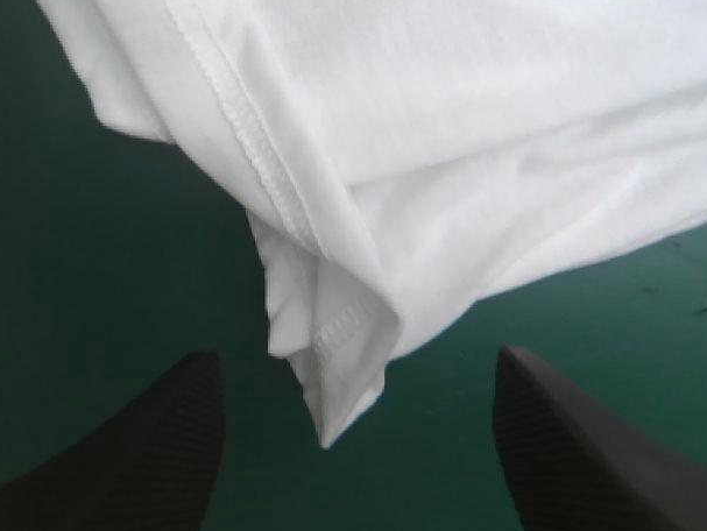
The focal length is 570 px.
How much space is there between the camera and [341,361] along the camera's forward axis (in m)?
0.17

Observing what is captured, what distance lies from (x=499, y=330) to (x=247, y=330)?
79 mm

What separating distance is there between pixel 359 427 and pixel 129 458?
119 millimetres

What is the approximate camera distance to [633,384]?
19.3 cm

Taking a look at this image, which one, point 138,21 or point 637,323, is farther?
point 637,323

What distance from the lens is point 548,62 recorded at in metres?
0.15

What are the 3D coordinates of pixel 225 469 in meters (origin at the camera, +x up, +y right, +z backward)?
(-0.067, -0.042, -0.194)

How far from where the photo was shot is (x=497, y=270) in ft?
0.56

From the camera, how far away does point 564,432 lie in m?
0.09

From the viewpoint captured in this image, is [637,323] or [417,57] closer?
[417,57]

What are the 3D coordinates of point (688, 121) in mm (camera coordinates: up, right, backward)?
(40, 93, -161)

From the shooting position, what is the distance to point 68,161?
158 mm

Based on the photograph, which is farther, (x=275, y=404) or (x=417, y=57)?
(x=275, y=404)

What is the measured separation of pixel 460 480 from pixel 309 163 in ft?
0.40

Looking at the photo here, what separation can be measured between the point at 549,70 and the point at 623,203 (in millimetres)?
47

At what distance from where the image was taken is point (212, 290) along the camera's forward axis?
173 mm

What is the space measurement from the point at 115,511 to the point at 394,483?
140 millimetres

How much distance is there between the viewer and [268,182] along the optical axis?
6.17 inches

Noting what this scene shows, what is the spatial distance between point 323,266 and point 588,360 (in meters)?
0.09

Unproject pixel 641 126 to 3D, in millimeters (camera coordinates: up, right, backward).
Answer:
(39, 80, -160)

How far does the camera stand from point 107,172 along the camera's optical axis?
160mm
